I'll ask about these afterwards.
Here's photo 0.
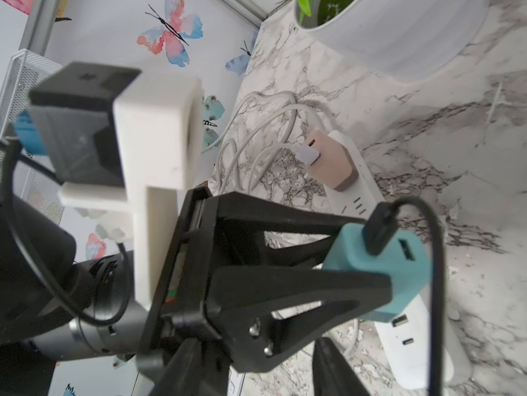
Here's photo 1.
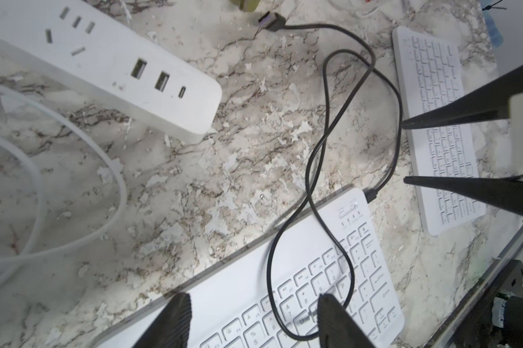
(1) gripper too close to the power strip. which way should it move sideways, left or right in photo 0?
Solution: left
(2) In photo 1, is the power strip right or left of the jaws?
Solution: left
